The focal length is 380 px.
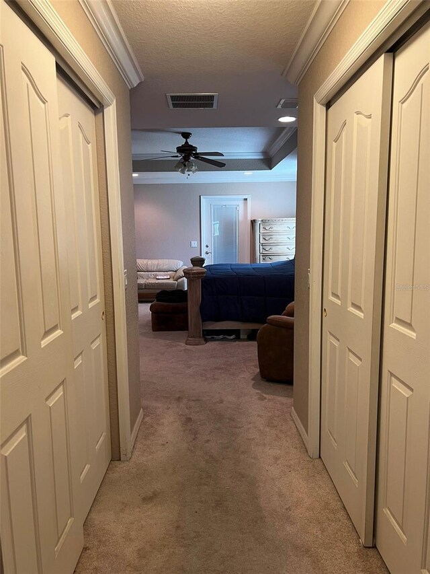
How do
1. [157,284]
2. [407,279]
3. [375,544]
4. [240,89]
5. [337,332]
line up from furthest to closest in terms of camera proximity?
[157,284] → [240,89] → [337,332] → [375,544] → [407,279]

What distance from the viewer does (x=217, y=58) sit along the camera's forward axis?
2.31m

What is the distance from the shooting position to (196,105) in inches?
123

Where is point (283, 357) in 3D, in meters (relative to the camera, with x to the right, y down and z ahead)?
(0.60, 0.62, 3.34)

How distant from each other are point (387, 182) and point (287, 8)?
104 cm

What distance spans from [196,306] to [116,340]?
8.29 feet

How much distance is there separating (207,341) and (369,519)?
3.28 m

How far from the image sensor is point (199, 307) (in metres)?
4.70

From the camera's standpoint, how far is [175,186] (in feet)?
26.2

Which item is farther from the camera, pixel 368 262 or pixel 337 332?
pixel 337 332

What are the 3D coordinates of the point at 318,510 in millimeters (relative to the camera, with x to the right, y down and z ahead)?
(502, 1080, 1848)

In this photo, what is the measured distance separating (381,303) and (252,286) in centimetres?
324

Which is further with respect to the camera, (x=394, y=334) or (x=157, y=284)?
(x=157, y=284)

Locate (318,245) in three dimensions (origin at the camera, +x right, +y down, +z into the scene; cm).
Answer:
(58, -23, 214)

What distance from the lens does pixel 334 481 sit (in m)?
2.02

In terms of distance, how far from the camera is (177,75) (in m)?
2.53

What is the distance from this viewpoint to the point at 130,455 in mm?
2307

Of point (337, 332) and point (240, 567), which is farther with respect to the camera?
point (337, 332)

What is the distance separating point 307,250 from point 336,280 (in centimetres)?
44

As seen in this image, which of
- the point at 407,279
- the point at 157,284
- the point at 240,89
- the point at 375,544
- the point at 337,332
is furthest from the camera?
the point at 157,284

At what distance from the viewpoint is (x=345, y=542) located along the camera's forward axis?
164 centimetres

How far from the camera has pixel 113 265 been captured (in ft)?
7.03

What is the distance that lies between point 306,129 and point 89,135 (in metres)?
1.26
